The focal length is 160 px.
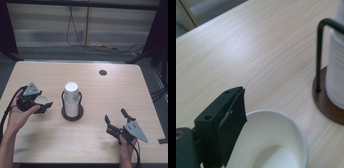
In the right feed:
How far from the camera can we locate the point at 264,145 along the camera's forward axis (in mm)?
200

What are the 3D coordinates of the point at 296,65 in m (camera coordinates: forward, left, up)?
(0.276, -0.064, 0.032)

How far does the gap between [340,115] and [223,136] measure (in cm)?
16.9

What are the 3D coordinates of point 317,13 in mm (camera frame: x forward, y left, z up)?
(357, -130, 160)

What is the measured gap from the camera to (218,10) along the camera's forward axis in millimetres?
1471

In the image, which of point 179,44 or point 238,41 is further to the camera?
point 179,44

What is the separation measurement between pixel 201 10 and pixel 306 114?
4.926 feet

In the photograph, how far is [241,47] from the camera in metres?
0.34

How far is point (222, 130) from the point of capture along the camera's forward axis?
72mm

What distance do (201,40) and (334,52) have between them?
0.30m

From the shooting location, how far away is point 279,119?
0.492 feet

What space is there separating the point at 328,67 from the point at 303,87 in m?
0.07

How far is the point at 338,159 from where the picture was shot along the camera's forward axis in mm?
175

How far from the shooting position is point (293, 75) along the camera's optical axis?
26.5 centimetres

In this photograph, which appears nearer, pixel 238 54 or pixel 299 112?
pixel 299 112

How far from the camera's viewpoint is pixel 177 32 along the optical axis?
1.45 metres

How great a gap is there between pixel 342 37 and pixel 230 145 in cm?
12.0

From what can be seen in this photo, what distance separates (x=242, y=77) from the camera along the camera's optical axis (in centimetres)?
28.5

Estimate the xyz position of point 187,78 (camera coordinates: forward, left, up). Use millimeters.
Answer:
(310, 124, 9)

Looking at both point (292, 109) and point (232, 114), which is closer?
point (232, 114)

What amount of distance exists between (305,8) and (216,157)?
39.4cm

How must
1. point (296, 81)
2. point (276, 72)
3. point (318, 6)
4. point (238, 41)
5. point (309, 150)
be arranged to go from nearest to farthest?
point (309, 150), point (296, 81), point (276, 72), point (238, 41), point (318, 6)

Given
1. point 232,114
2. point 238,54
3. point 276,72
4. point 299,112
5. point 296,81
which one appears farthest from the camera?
point 238,54
